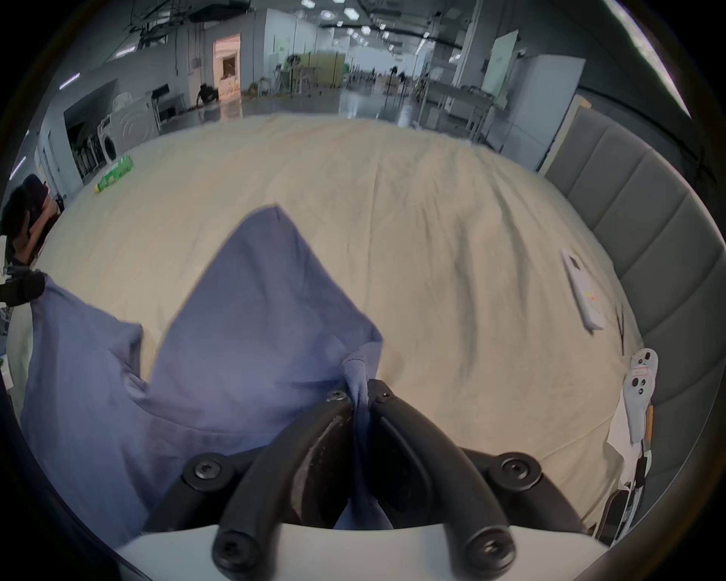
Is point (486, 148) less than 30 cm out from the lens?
no

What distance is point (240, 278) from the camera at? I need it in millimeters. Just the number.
152

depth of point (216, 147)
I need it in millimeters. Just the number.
318

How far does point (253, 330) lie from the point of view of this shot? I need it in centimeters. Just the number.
13.2

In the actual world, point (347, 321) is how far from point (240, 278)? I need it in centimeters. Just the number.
9.2

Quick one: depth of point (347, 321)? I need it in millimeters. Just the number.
147

